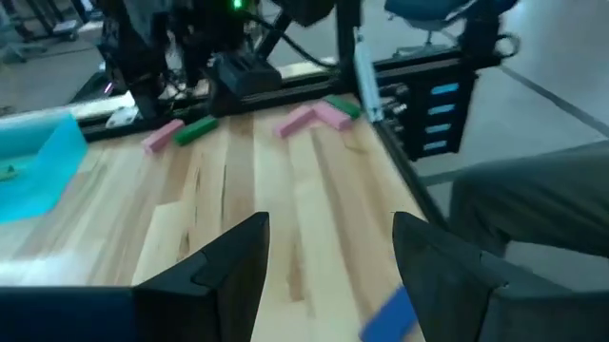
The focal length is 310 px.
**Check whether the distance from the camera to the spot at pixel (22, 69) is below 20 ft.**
Yes

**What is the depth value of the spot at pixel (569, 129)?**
It's roughly 5.7 ft from the lens.

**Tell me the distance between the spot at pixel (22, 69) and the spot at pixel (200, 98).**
Looks like 15.4 ft.

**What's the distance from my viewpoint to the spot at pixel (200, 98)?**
Approximately 1.9 ft.

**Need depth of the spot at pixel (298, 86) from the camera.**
Approximately 1.9 ft.

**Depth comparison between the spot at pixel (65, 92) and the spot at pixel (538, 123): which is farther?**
The spot at pixel (65, 92) is further away.

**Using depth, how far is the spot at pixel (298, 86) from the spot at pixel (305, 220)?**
roughly 1.0 ft

